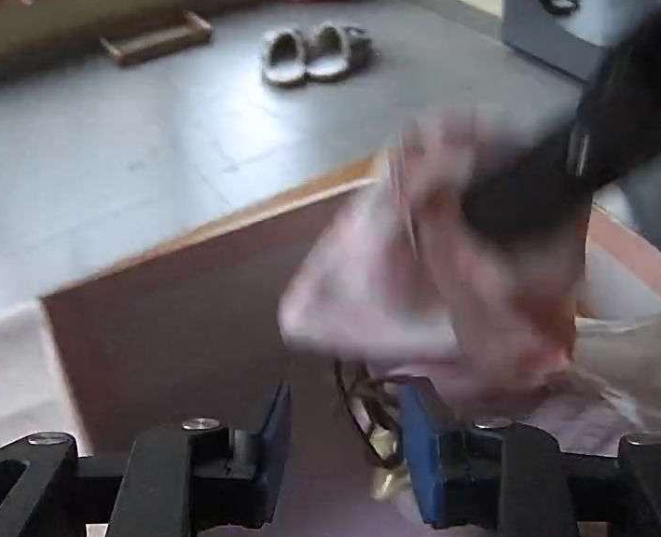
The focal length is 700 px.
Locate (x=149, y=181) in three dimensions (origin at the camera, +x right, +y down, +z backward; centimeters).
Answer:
(-35.6, -16.9, -132.9)

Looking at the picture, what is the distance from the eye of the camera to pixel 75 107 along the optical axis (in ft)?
5.212

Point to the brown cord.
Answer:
[364,420]

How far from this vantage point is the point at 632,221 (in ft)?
3.844

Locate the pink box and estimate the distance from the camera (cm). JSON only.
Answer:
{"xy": [171, 299], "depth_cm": 22.6}

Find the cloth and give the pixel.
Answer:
[431,282]

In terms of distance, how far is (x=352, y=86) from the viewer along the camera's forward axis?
1.610 m

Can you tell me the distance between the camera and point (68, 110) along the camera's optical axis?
1.579 m

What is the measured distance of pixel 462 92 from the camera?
1.567 meters

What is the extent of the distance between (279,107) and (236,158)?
220mm

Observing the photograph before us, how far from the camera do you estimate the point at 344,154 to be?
1.377 metres

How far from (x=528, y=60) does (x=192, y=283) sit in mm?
1658

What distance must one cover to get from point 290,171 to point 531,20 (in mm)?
795

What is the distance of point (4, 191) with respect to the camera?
1333mm

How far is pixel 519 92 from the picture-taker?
1555mm

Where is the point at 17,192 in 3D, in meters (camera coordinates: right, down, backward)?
(-0.645, -0.149, -1.323)
